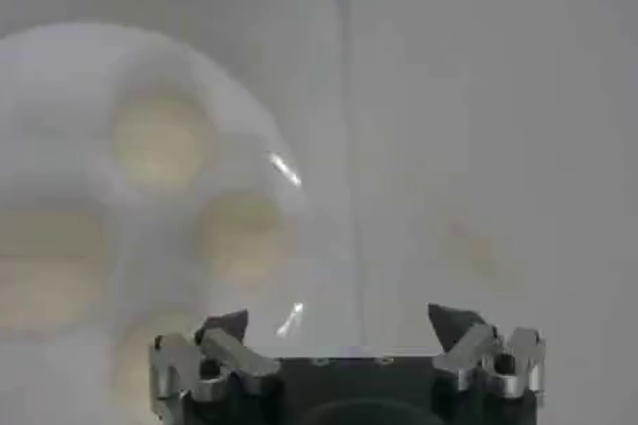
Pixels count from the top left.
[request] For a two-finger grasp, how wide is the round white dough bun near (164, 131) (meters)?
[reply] Around 0.080m
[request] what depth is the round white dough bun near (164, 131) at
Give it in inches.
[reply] Around 13.9in
